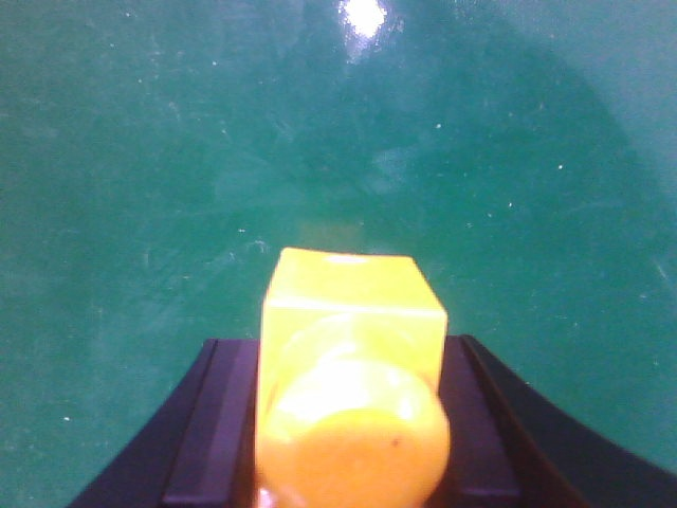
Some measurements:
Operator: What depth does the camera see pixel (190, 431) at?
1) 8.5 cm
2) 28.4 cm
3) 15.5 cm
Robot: 1)
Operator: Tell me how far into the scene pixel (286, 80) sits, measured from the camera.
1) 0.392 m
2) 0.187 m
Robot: 2)
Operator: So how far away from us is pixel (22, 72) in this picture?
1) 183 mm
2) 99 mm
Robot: 1)
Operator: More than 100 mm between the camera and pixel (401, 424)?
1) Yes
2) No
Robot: 2)
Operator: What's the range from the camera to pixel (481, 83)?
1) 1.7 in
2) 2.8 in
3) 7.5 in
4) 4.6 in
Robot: 3)
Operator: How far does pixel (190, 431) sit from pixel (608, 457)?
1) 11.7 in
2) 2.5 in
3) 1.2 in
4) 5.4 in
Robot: 2)
